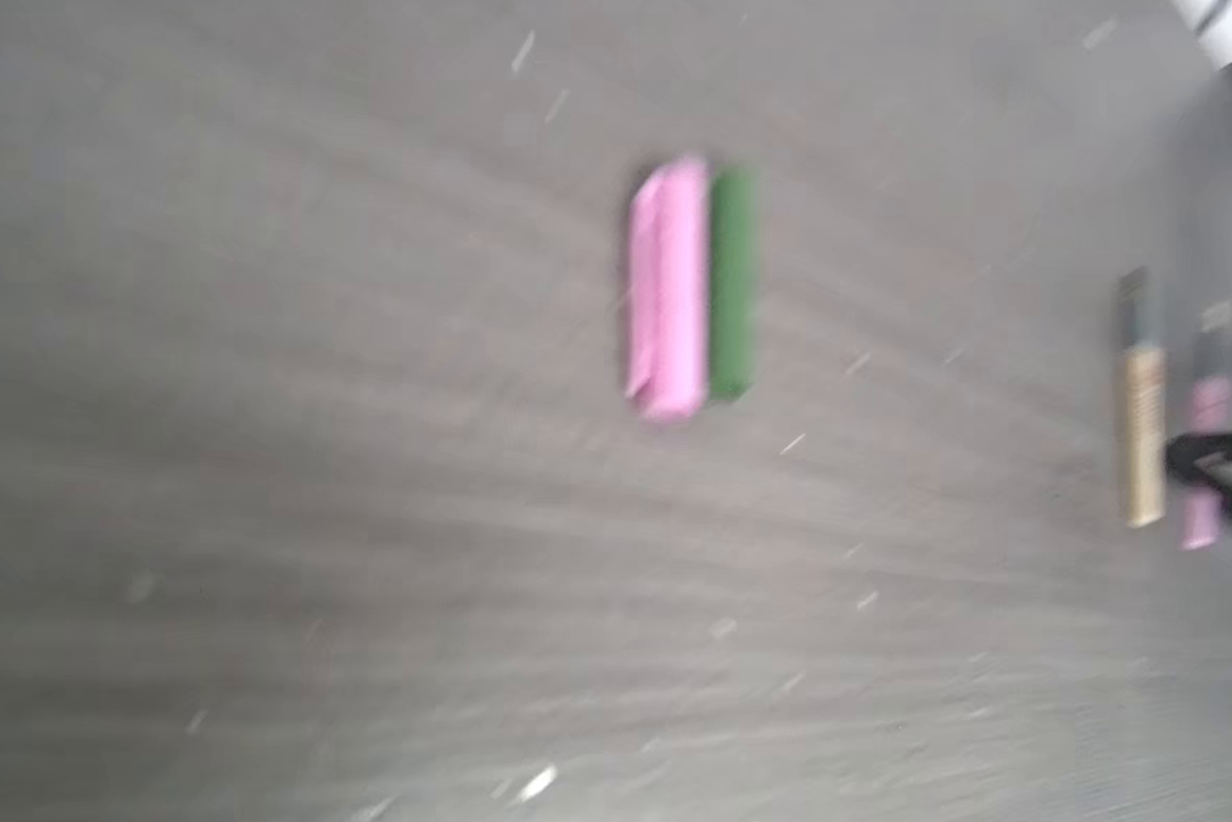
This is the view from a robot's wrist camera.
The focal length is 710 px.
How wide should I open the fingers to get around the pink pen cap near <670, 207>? 1.9 cm
